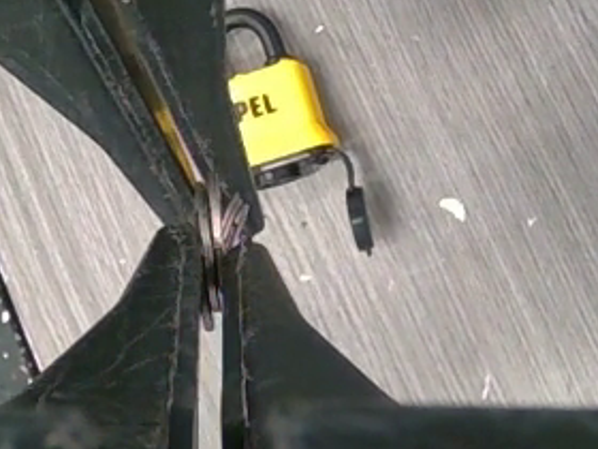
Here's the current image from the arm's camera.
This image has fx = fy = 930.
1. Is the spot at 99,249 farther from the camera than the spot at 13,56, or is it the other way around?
the spot at 99,249
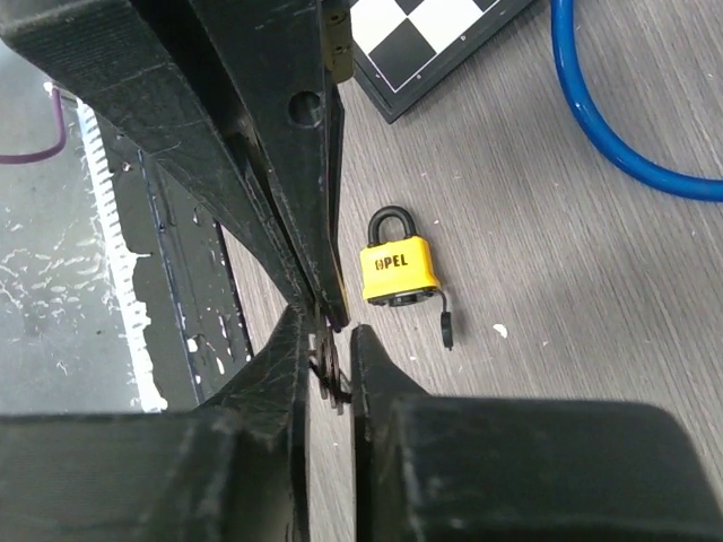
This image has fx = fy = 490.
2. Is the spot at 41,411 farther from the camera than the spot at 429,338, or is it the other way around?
the spot at 41,411
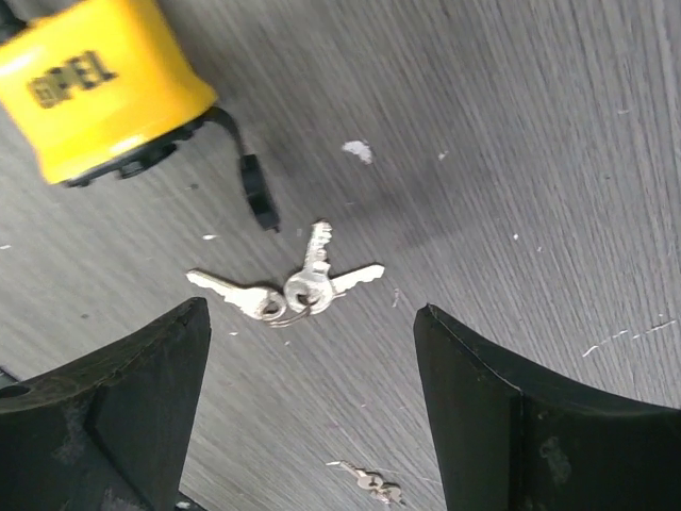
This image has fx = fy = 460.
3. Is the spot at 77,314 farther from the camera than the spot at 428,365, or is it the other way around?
the spot at 77,314
